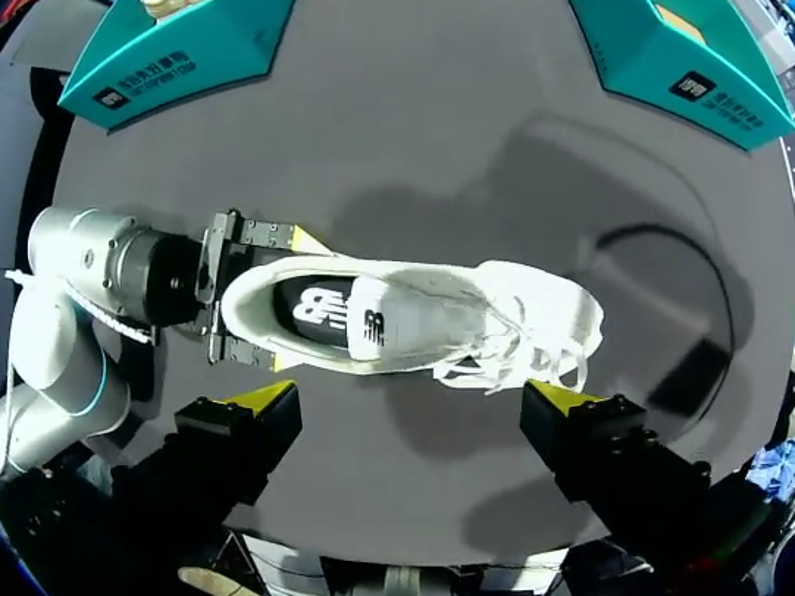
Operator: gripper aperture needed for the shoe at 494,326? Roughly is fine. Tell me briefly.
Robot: 67 mm
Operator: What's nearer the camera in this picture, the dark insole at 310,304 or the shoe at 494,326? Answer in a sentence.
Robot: The shoe is nearer the lens.
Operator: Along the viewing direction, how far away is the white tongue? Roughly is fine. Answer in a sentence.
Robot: I'd estimate 186 mm.
